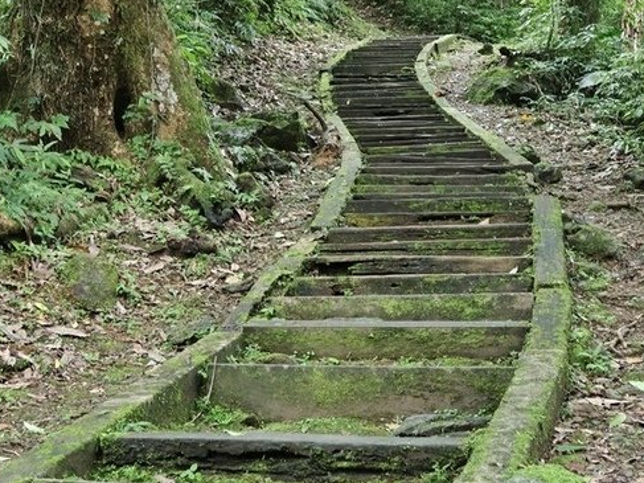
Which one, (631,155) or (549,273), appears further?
(631,155)

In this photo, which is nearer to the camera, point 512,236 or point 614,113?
point 512,236

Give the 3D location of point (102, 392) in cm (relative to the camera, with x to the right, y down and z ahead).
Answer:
(-114, 78, 538)

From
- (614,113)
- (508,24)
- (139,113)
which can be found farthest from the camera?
(508,24)

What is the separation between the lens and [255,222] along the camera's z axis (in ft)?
29.9

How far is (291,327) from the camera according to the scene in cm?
603

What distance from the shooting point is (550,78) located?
15.7 metres

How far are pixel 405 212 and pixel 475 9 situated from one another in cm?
2245

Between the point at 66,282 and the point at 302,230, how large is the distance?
2.74 meters

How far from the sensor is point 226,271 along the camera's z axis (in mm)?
7785

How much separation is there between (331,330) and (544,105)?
386 inches

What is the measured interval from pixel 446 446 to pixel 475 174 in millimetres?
6154

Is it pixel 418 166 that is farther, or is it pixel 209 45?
pixel 209 45

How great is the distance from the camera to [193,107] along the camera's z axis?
29.8ft

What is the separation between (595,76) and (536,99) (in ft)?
2.99

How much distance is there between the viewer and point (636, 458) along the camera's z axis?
4593mm

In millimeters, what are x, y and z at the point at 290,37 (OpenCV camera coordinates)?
(-615, -3915, 20141)

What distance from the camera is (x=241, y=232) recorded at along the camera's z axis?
28.8 ft

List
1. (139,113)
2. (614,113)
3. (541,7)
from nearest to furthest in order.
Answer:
(139,113) → (614,113) → (541,7)

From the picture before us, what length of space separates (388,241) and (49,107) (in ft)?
9.49

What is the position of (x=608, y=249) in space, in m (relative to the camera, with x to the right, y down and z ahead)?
(2.08, 0.05, 8.00)

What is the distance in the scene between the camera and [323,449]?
4.41 m

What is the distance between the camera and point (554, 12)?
17440 mm
